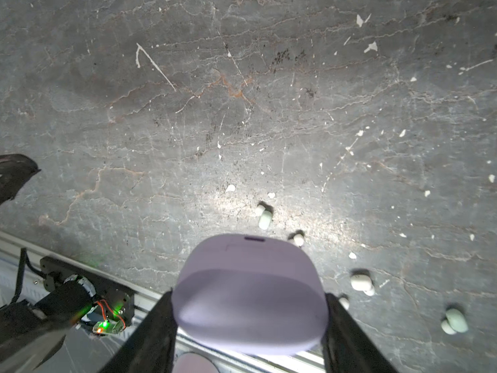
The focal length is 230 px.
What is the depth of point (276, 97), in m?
0.242
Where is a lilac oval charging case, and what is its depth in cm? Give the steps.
Pixel: (248, 297)
Opposite edges: (177, 283), (327, 306)
Size in pixels = √((327 - 177)² + (306 - 283)²) = 152 px
Physical size ≈ 5.4 cm
Distance from the camera = focal length · physical size / size in pixels = 230 · 5.4 / 152 = 8.2 cm
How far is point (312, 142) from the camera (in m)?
0.243
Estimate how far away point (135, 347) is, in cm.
6.4
